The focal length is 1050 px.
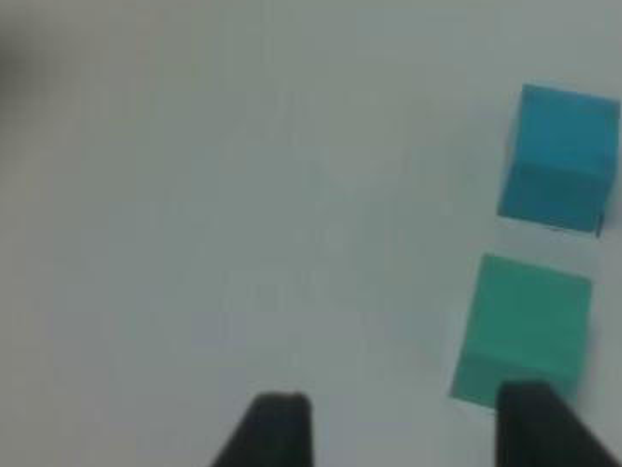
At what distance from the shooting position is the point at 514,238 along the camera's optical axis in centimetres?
42.3

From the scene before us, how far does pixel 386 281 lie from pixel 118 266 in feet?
0.340

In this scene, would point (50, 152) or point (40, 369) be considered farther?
point (50, 152)

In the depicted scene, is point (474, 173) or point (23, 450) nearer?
point (23, 450)

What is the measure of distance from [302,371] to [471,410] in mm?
62

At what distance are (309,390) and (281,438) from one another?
28.0 centimetres

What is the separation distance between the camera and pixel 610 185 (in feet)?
1.315

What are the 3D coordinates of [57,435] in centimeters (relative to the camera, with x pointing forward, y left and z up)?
(36.9, 8.6, -6.8)

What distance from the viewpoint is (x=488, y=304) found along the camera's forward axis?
0.362 meters

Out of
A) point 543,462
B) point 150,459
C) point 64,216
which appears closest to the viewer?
point 543,462

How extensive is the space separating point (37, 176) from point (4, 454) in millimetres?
118

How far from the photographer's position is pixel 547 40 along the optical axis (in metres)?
0.489

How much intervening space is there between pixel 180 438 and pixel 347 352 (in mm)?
67

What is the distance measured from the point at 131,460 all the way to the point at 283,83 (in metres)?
0.183

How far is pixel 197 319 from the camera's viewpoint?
39.7 centimetres

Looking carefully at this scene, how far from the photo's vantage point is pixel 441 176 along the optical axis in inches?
17.32

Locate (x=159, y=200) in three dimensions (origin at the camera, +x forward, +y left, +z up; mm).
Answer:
(428, 61, 13)

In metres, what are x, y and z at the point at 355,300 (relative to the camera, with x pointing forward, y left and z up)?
(0.403, -0.017, -0.026)

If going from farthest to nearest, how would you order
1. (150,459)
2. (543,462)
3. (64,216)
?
(64,216), (150,459), (543,462)

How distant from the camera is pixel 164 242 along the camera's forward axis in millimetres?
416

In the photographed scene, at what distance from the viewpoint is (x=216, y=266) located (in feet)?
1.346

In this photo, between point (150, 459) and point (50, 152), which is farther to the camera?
point (50, 152)

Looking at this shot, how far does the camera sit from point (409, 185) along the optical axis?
0.437 metres
